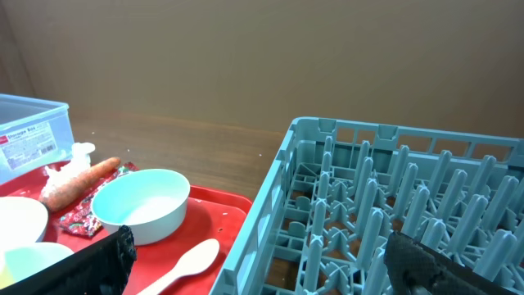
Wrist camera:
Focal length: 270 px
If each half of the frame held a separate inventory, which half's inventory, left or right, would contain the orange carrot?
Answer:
left
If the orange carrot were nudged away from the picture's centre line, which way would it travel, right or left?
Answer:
left
